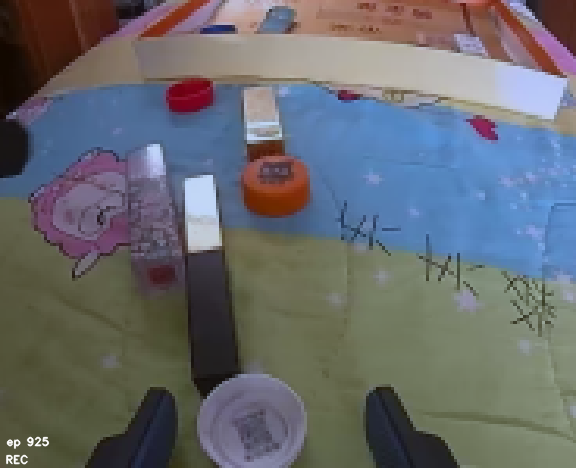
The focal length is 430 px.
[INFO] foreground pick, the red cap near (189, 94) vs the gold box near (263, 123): the gold box
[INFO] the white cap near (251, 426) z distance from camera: 11.6 centimetres
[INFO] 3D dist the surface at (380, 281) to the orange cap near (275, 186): 6.0 centimetres
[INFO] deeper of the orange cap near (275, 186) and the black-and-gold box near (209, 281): the orange cap
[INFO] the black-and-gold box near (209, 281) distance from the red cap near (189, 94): 16.4 centimetres
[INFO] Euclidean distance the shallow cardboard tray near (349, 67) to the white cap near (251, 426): 22.7 centimetres
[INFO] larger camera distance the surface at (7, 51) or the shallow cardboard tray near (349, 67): the surface at (7, 51)
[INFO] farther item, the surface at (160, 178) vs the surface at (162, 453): the surface at (160, 178)
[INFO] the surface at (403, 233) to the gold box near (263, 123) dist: 8.7 centimetres
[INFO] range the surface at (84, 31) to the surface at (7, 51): 10.5 centimetres
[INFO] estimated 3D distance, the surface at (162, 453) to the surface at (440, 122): 22.3 centimetres
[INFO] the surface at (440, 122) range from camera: 23.6 centimetres
